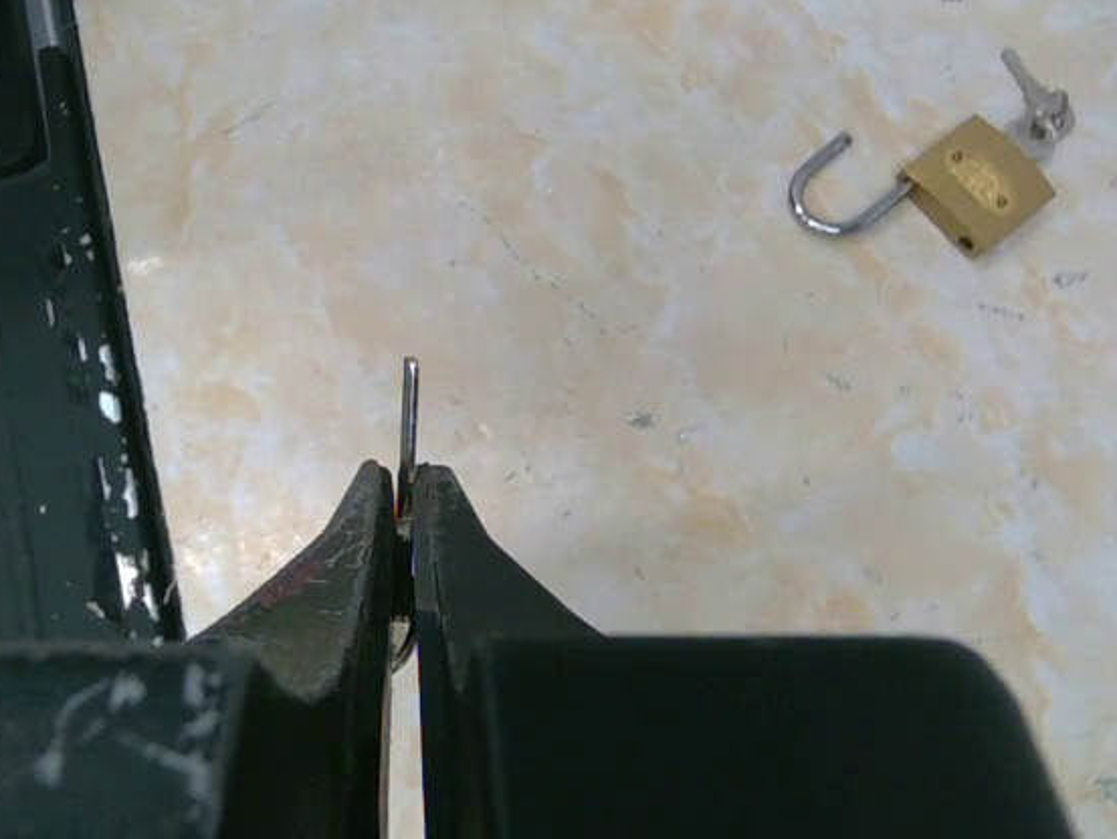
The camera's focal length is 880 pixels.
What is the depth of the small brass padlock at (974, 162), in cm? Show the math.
True size ≈ 9.2 cm
Edge pixels: (829, 236), (1072, 113)
Size in the image = sqrt((1072 - 829)^2 + (236 - 113)^2) = 272 px
Distance from the camera = focal length * true size / size in the image = 880 * 9.2 / 272 = 29.8 cm
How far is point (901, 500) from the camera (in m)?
0.274
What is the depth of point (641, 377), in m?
0.290
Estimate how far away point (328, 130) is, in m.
0.320
